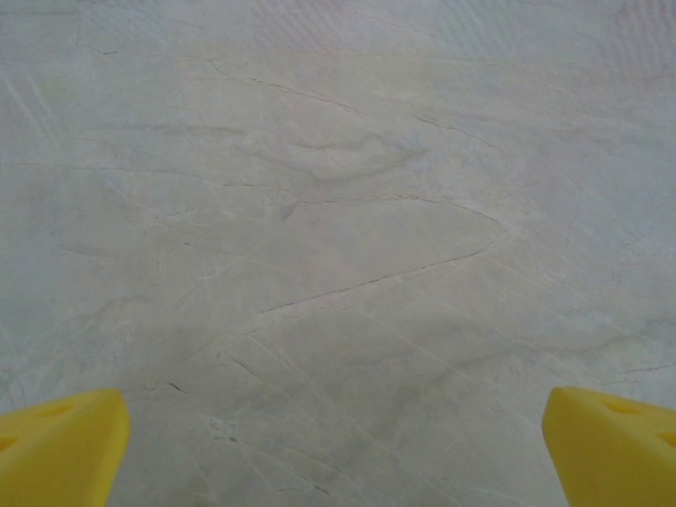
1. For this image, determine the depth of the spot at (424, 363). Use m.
0.153 m
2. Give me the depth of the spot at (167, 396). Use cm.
14.1 cm
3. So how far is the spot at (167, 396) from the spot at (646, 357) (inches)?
7.0 in
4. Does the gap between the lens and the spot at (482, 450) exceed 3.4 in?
yes
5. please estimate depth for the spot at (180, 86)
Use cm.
24.5 cm
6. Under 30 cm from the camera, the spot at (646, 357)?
yes
